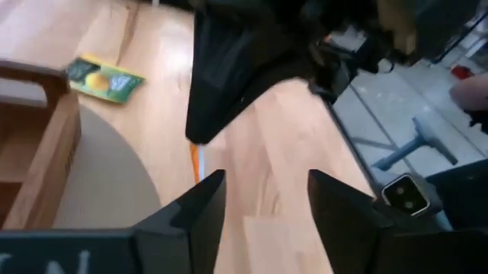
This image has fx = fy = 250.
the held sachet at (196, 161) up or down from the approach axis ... down
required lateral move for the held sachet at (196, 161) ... left
